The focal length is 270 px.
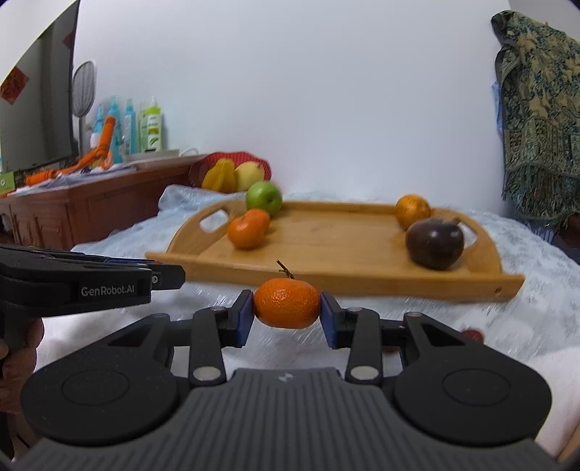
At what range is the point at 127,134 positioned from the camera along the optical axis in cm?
66.6

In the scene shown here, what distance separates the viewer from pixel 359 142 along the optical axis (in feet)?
2.373

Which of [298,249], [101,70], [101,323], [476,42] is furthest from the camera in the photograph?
[101,70]

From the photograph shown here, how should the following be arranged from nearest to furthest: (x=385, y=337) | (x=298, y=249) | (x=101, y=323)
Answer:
1. (x=385, y=337)
2. (x=101, y=323)
3. (x=298, y=249)

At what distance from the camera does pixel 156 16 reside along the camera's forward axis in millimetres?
726

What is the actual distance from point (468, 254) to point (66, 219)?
63.5 cm

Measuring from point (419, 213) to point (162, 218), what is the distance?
43.9 centimetres

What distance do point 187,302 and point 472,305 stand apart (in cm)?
25.6

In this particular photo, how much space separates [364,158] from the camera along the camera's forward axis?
2.405 ft

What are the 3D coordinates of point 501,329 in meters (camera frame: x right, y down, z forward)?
(0.176, 0.081, 0.158)

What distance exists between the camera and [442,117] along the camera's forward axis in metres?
0.630

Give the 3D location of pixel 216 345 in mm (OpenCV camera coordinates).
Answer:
(-20, 33, 71)

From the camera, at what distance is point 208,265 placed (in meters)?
0.240

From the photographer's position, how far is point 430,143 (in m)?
0.665

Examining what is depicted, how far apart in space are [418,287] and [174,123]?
3.065ft

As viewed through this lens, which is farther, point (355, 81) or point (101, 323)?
point (355, 81)

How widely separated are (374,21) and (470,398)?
34.70 inches

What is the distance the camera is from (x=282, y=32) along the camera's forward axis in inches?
26.26

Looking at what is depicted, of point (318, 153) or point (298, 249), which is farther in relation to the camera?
point (318, 153)

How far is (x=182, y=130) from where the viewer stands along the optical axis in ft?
2.799

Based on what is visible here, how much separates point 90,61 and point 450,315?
1.277 metres

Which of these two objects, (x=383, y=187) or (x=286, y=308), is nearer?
(x=286, y=308)

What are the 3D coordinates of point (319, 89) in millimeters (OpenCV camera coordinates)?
(93, -413, 704)
